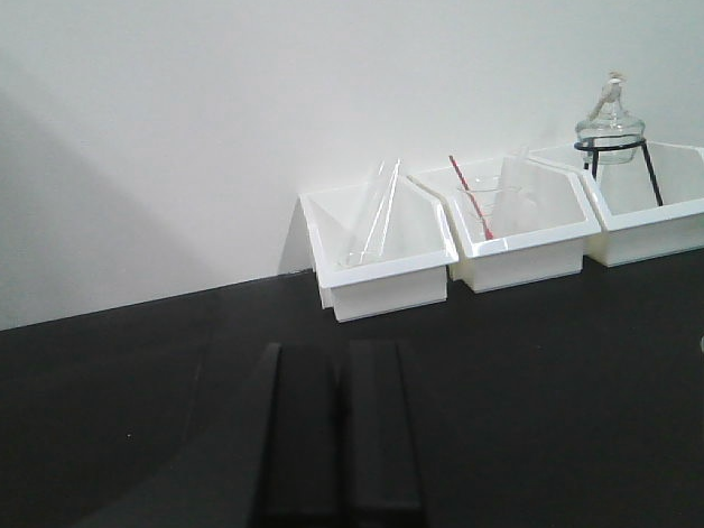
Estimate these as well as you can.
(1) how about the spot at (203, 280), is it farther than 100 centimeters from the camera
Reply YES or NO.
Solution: NO
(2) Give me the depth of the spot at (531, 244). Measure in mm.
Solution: 593 millimeters
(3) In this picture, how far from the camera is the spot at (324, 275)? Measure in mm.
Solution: 575 millimeters
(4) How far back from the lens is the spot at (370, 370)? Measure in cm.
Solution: 10.0 centimeters
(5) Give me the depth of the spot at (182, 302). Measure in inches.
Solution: 29.8 inches
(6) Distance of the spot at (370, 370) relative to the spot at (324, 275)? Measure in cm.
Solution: 47.5 centimeters
